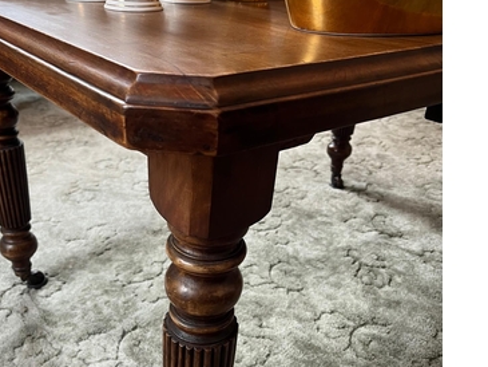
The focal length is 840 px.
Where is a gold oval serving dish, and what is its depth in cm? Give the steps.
Pixel: (362, 7)
Edge pixels: (285, 2), (441, 14)
Span in pixels = √((441 - 285)² + (14 - 2)²) = 156 px
Actual span ≈ 19.2 cm
Depth = focal length × actual span / span in pixels = 840 × 19.2 / 156 = 103.4 cm
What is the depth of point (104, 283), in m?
1.812
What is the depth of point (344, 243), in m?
2.024
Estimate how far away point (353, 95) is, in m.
0.922
